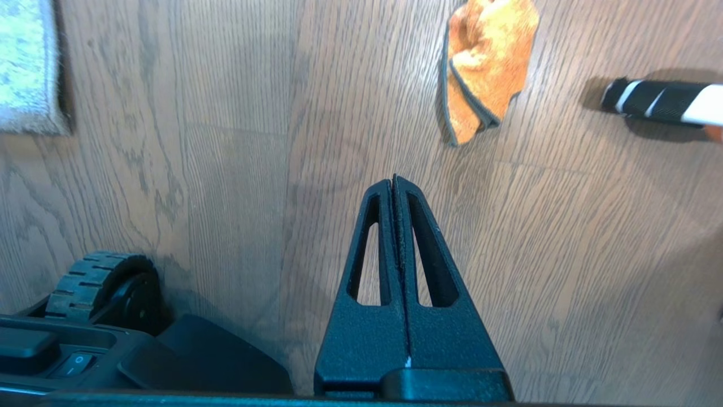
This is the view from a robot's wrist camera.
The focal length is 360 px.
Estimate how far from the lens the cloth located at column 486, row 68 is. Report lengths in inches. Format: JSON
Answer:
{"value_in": 14}
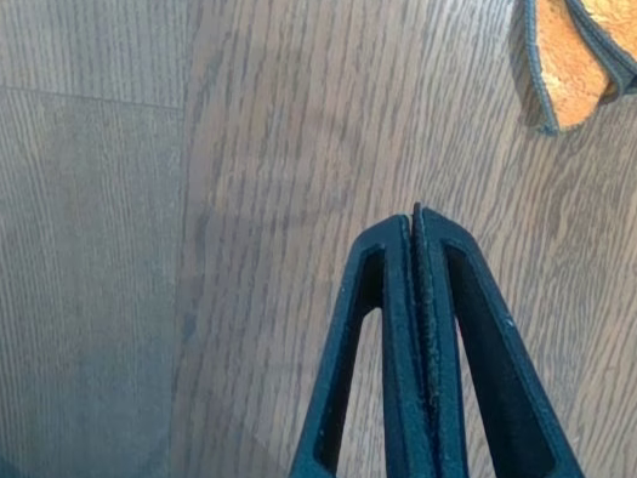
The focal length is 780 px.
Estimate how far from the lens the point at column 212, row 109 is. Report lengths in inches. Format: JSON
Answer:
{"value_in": 17}
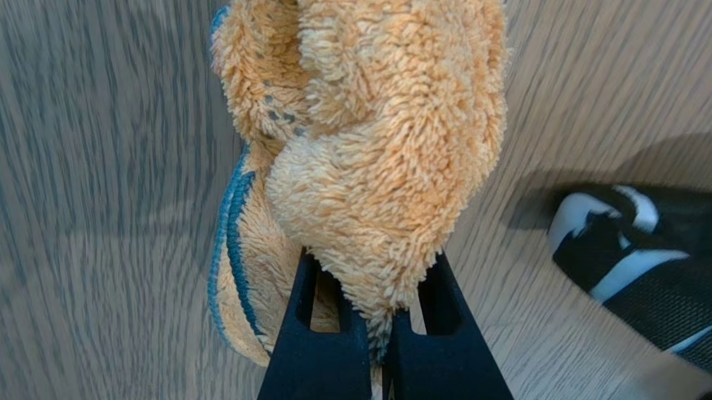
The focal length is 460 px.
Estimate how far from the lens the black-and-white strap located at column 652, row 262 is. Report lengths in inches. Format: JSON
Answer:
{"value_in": 7}
